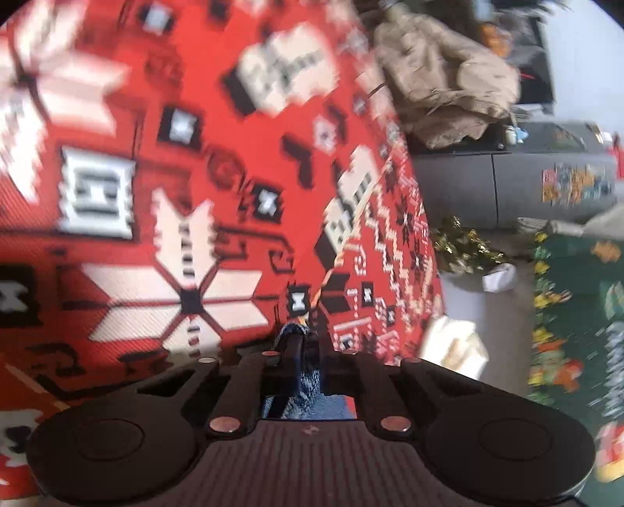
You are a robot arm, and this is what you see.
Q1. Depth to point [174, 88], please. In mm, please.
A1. 111

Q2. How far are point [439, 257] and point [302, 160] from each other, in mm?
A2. 1517

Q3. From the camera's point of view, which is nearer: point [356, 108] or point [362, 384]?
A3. point [362, 384]

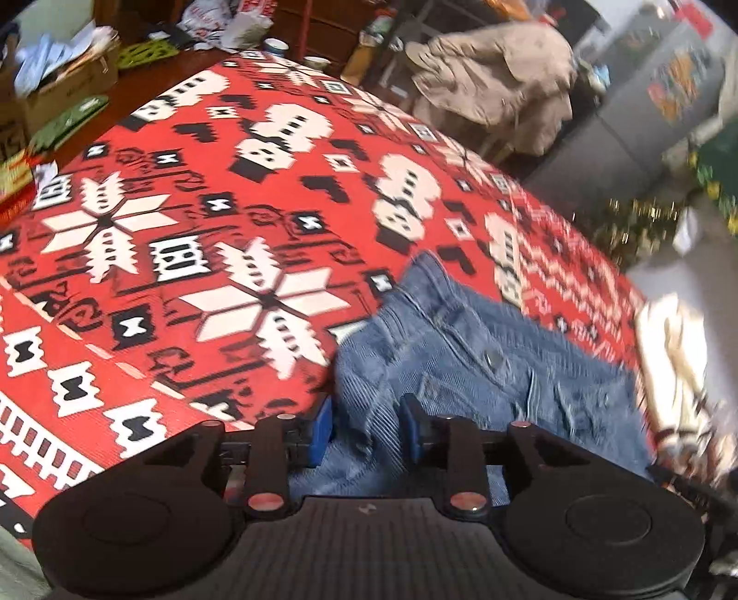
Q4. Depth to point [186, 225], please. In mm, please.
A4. 201

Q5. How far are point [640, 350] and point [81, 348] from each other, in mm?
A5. 640

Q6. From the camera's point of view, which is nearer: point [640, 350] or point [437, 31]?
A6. point [640, 350]

